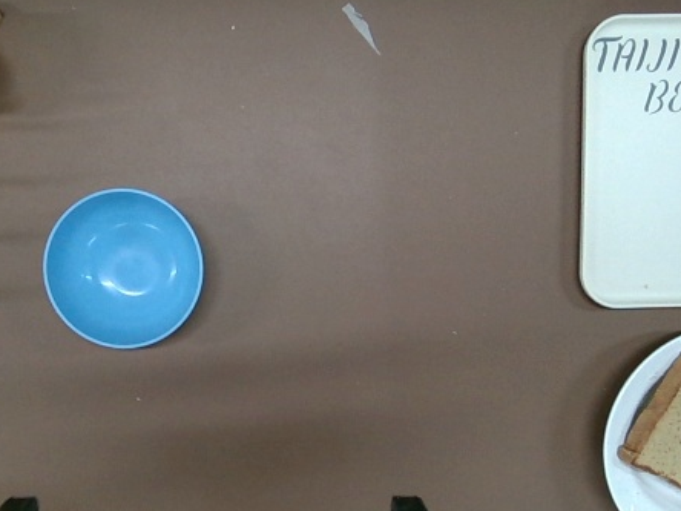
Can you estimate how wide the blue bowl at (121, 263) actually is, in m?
approx. 0.133 m
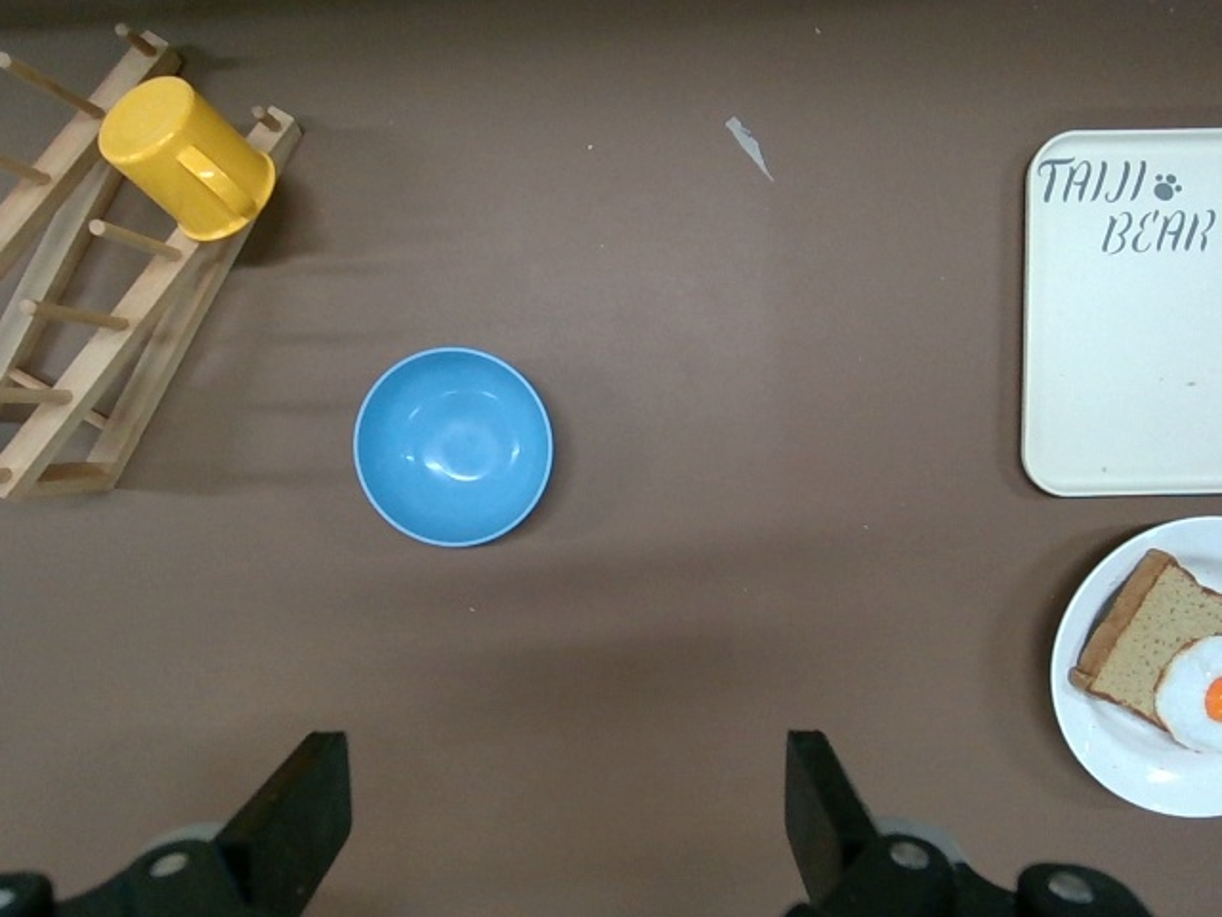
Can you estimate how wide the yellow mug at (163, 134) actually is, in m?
approx. 0.062 m
